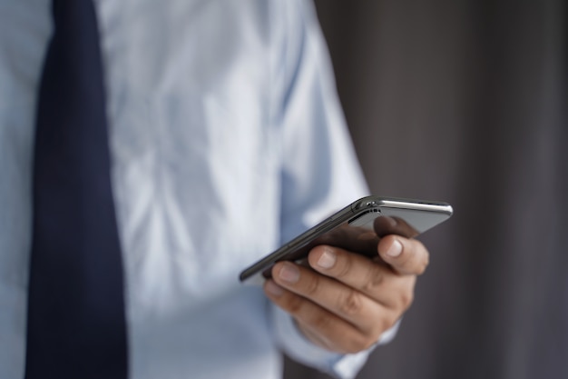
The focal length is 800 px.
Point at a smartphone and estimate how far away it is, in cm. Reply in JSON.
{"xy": [356, 231], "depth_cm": 48.4}
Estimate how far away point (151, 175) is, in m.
0.602
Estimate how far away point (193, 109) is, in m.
0.628
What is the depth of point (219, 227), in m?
0.618
